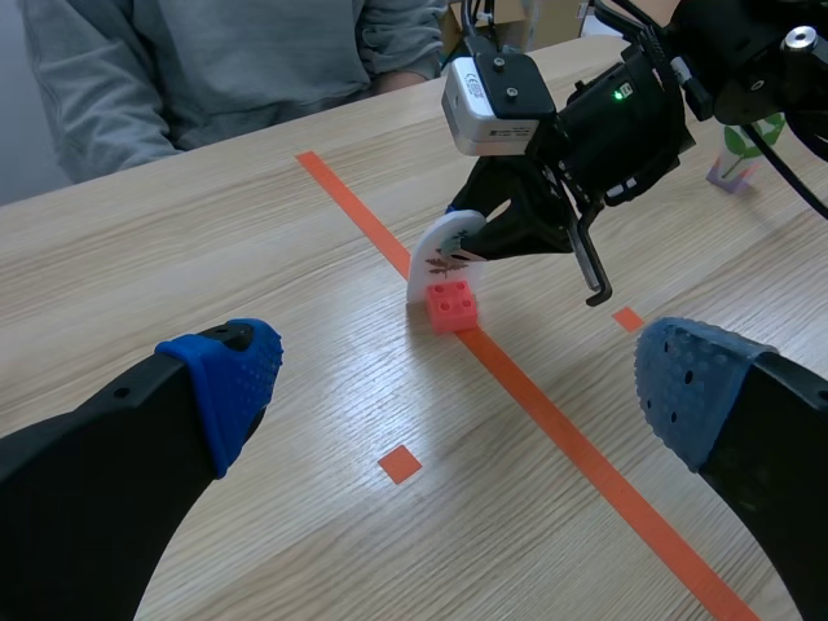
Q1. How wide should I open the fingers to get around the brick @ <452, 307>?
Options: 2.4 cm | 1.5 cm | 3.7 cm | 1.0 cm
A1. 3.7 cm

Q2. Which one's further back, the small stand @ <740, 148> or the brick @ <452, 307>?
Options: the brick | the small stand
A2. the small stand

